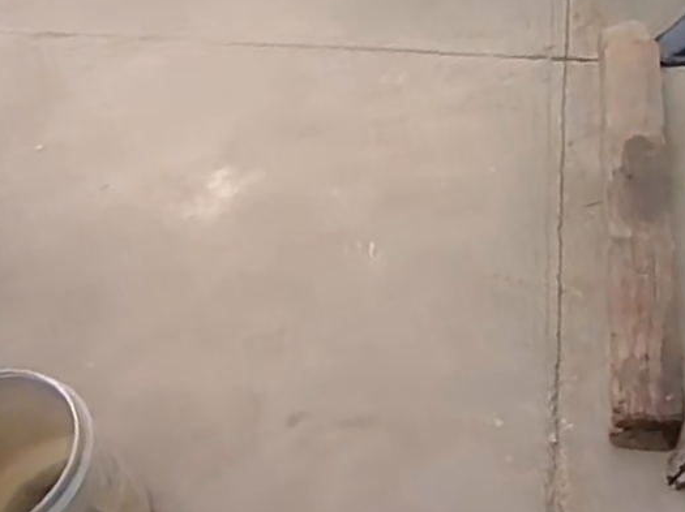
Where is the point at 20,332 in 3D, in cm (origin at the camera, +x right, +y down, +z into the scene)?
(-66.2, 16.7, 176.5)

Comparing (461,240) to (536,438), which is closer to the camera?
(536,438)

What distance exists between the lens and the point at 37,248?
195.0 centimetres

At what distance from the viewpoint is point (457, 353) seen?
1.704 m

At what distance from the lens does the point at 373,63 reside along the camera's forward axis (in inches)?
89.02

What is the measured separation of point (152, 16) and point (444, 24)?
0.845 m

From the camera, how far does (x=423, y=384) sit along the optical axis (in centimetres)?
167.9

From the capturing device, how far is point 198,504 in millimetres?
1538

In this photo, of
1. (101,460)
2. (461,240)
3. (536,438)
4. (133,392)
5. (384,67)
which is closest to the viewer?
(101,460)

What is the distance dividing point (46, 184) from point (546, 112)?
1.250 metres

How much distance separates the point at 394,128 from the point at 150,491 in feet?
3.562

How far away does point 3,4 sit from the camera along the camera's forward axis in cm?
259.9

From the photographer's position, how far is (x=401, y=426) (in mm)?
1635

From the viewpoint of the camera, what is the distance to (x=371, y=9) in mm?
2357

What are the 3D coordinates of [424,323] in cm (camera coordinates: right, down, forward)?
(18.5, 15.2, 177.4)

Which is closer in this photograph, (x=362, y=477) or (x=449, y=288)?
(x=362, y=477)

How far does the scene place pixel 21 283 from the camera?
1873 mm

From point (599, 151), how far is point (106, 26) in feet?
4.765

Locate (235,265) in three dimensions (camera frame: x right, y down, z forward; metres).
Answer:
(-0.240, 0.025, 1.902)

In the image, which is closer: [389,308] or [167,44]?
[389,308]

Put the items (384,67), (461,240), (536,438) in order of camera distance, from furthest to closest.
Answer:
(384,67), (461,240), (536,438)

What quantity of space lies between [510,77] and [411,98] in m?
0.270

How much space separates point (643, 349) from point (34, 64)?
181.2 centimetres
